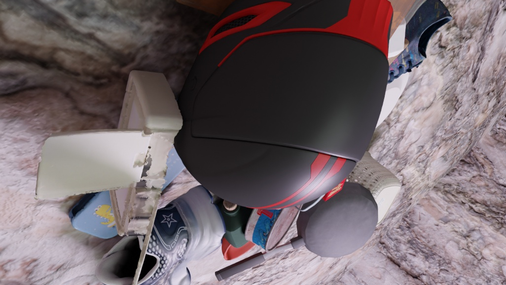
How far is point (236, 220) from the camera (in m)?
0.745
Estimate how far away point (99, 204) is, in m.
0.498
